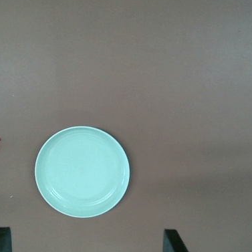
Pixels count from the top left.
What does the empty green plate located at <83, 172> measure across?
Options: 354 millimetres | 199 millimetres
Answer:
199 millimetres
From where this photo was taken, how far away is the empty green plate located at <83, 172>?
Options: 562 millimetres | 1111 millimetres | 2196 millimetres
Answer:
562 millimetres
